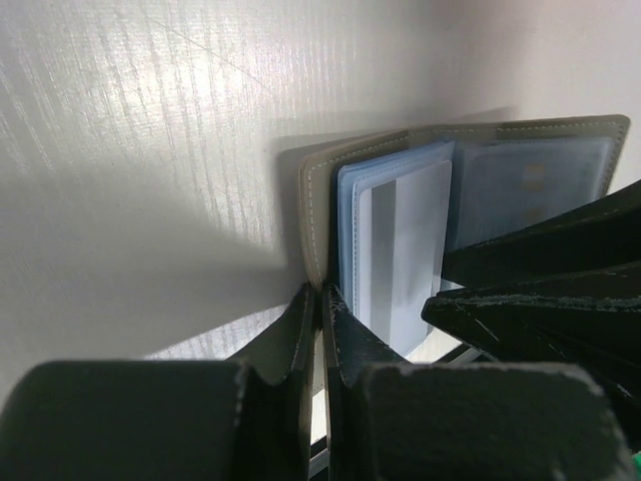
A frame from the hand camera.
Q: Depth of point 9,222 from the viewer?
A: approximately 87 millimeters
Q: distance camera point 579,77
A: approximately 220 millimeters
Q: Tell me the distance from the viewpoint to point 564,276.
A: approximately 125 millimeters
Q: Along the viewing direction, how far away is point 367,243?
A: approximately 135 millimeters
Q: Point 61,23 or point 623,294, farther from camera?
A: point 623,294
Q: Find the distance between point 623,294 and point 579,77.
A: approximately 168 millimeters
